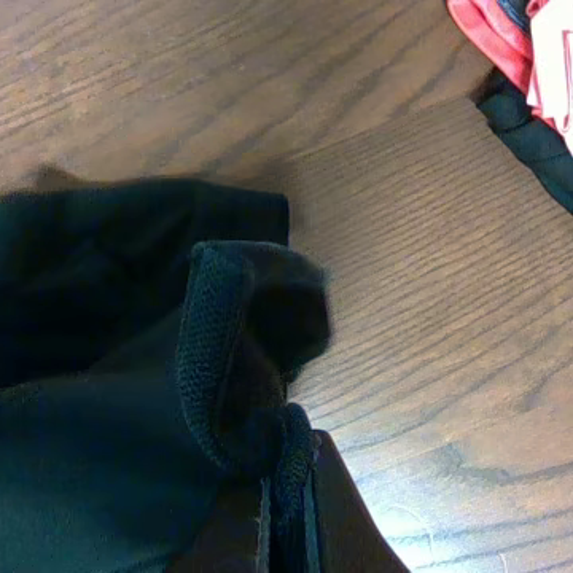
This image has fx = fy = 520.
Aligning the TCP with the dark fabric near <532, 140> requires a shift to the right.
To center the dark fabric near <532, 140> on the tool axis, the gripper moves 125 millimeters right and 28 millimeters up.
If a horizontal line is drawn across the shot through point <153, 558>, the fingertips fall above it.
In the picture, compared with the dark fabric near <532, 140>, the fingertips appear lower.
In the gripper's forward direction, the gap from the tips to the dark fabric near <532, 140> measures 202 millimeters.
